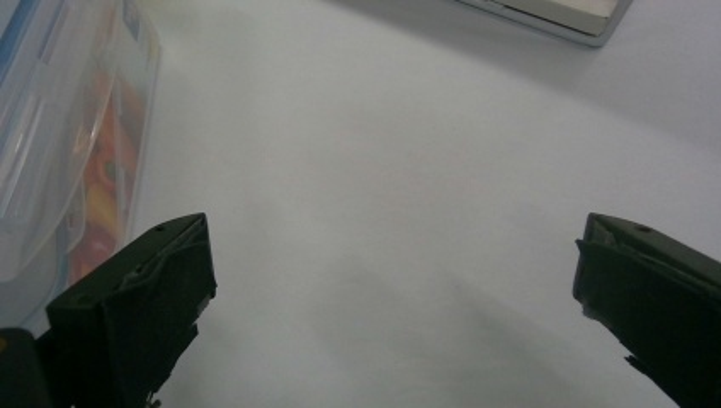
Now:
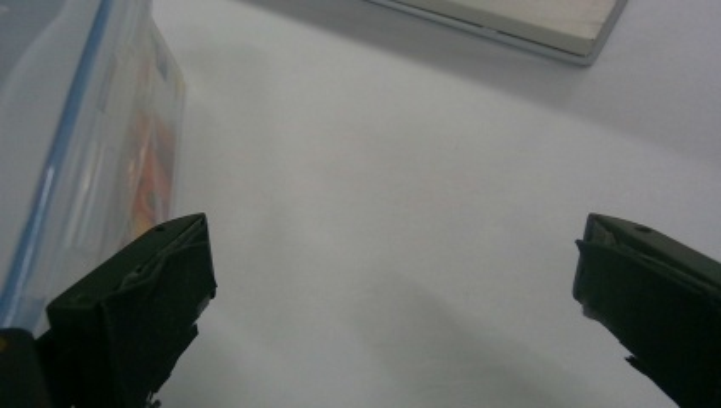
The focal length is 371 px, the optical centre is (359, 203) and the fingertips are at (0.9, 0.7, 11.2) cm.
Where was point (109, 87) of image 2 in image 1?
[57, 36]
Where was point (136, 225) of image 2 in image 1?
[90, 197]
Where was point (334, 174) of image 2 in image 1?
[320, 152]
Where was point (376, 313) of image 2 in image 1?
[361, 307]
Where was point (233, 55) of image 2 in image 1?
[217, 18]
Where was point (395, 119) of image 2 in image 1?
[390, 96]
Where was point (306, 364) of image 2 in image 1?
[282, 361]
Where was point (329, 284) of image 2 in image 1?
[310, 274]
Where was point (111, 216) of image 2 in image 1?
[52, 184]
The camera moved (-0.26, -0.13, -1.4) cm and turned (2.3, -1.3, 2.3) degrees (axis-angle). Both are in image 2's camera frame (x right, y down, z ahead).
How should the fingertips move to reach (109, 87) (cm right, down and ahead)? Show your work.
Match in image 1: (57, 36)
Lens distortion: small
Without the rotation = (57, 36) rotated by (-2.3, 1.3, -2.3) degrees = (70, 68)
Shift in x = 70 − 109 = -39 px
Pixels from centre = 70 − 359 = -289 px
Depth = (focal length × move right − pixels from centre × move ahead) ÷ shift = (371 × (-0.26) − (-289) × (-1.4)) ÷ (-39) = (-96.46 − 404.6) ÷ (-39) = -501.06 ÷ (-39) = 12.8 cm
Right of the camera = (x − centre x) × depth ÷ focal length = (109 − 359) × 12.8 ÷ 371 = -8.6 cm
Down from the camera = (y − centre y) × depth ÷ focal length = (87 − 203) × 12.8 ÷ 371 = -4.0 cm
From the fingertips = (right, down, depth) − fingertips = (-8.6, -4.0, 12.8) − (0.9, 0.7, 11.2) = (-9.5, -4.7, 1.6) cm
Would closing now pinch that exact spot? no
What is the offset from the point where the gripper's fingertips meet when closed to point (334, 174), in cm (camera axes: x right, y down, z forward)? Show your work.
Match in image 1: (320, 152)
Lens distortion: small
Without the rotation = (320, 152) rotated by (-2.3, 1.3, -2.3) degrees = (327, 169)
Shift in x = 327 − 334 = -7 px, too small to triangulate
Estimated depth ≈ 17.8 cm
Right of the camera = (x − centre x) × depth ÷ focal length = (334 − 359) × 17.8 ÷ 371 = -1.2 cm
Down from the camera = (y − centre y) × depth ÷ focal length = (174 − 203) × 17.8 ÷ 371 = -1.4 cm
From the fingertips = (right, down, depth) − fingertips = (-1.2, -1.4, 17.8) − (0.9, 0.7, 11.2) = (-2.1, -2.1, 6.6) cm
Would closing now pinch that exact spot? no
